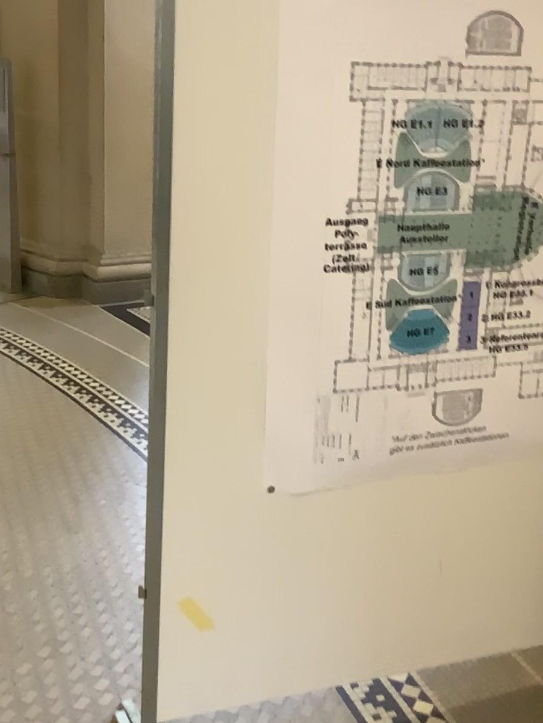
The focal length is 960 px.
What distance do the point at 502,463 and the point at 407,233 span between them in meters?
0.60

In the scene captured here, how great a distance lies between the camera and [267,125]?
1.71 meters

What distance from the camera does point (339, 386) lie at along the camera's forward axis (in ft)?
6.30

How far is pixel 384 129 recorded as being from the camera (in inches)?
70.3

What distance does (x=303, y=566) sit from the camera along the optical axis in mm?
2044

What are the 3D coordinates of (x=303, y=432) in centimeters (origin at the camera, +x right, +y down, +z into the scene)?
(6, 14, 193)

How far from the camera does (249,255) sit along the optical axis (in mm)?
1780

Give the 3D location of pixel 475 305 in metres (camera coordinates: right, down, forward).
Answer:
(0.42, -0.12, 1.98)

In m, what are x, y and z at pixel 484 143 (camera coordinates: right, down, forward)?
(0.42, -0.43, 1.87)

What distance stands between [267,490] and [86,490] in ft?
5.06

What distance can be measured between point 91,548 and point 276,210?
1570 millimetres

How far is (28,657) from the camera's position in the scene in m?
2.42

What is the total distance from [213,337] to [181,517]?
37 cm

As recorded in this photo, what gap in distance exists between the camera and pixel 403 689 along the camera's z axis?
7.77 ft

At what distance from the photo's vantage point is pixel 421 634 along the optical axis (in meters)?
2.23

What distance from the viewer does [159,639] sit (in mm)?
1967
